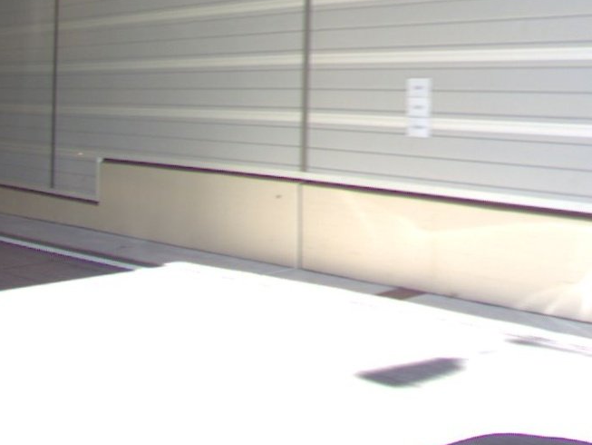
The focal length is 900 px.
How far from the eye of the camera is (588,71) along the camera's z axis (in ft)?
18.5

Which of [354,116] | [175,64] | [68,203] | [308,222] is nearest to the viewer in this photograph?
[354,116]

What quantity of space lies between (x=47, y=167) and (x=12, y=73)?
1632 mm

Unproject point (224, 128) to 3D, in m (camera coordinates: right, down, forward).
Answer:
(-0.67, -0.90, 9.03)

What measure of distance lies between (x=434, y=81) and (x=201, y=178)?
10.8ft

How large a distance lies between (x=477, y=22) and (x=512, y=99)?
25.1 inches

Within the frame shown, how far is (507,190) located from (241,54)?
344 cm

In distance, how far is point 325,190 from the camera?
7.90 meters

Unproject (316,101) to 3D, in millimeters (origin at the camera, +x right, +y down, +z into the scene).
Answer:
(189, -1014, 7870)

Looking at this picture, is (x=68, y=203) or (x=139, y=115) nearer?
(x=139, y=115)

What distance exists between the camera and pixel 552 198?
5.99 metres

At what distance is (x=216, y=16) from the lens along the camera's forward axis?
29.7 feet

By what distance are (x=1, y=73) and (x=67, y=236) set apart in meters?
3.25

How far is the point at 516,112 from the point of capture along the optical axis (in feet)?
20.3

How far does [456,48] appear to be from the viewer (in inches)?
259

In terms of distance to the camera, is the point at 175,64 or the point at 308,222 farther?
the point at 175,64

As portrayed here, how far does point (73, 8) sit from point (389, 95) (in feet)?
18.5

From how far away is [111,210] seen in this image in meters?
10.9

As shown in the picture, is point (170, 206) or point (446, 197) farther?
point (170, 206)

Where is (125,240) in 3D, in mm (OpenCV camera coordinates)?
(-1826, 154, 10656)

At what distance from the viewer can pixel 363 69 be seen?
740 centimetres

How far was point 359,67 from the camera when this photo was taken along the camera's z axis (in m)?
7.44

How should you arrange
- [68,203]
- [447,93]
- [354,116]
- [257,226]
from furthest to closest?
[68,203] > [257,226] > [354,116] > [447,93]
